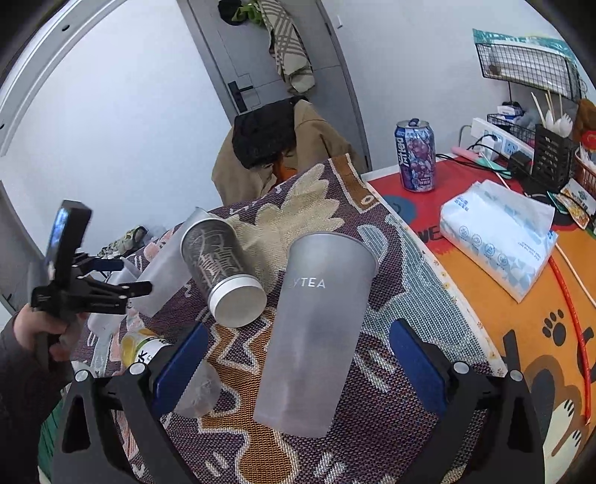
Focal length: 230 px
Compute the norm of the vector from the point at column 379, row 137 to the point at column 414, row 373. Measure in meters. Return JSON.
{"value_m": 1.620}
Which is the closer of the two, the point at column 258, row 77 or the point at column 379, row 137? Return JSON.
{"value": "point at column 258, row 77"}
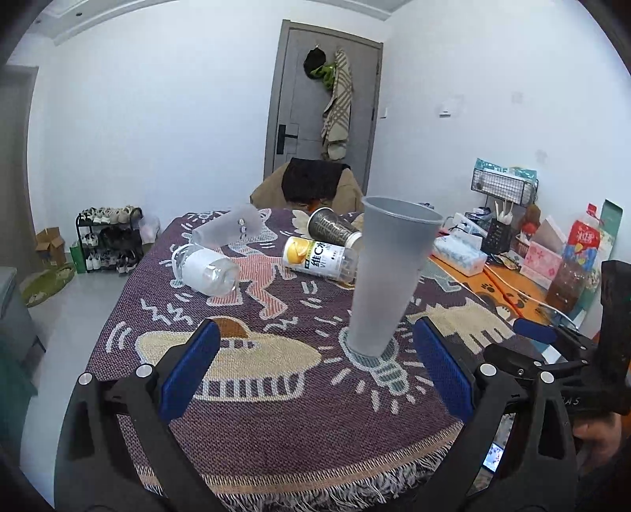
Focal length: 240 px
Compute the norm of the vector from the point at column 418, row 126 to the point at column 154, row 227. Measure in meters. Return JSON.
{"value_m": 2.090}
Which is the closer of the two, the point at column 346, row 278 or the point at column 244, row 154? Return JSON.
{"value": "point at column 346, row 278"}
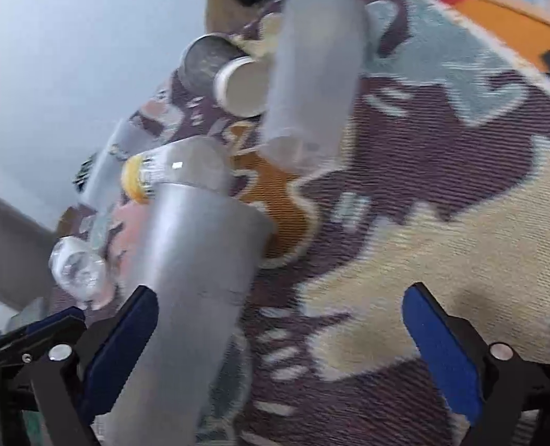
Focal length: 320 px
Compute the norm of the vector from the point at column 111, row 308 to the point at column 437, row 334. Measure in meters. Return JSON.
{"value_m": 0.347}
Which is the closer of the two, the point at column 489, row 13 or the point at column 111, row 308? Return JSON.
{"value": "point at column 489, row 13"}
